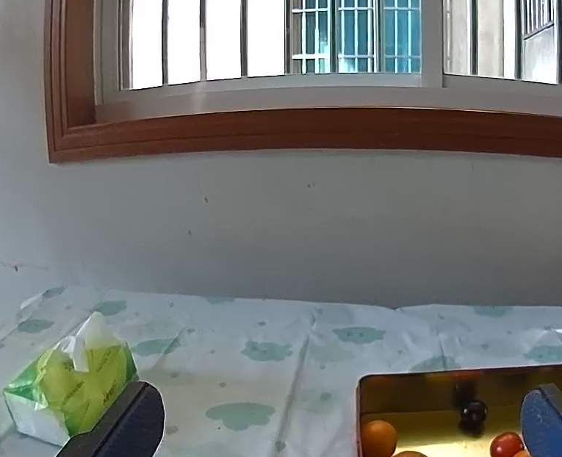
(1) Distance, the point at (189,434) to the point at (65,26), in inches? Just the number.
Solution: 32
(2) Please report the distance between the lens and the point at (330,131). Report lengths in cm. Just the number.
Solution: 72
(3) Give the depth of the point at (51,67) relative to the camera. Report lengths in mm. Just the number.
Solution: 818
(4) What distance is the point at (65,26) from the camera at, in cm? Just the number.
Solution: 80
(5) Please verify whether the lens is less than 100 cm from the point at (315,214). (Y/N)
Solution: Y
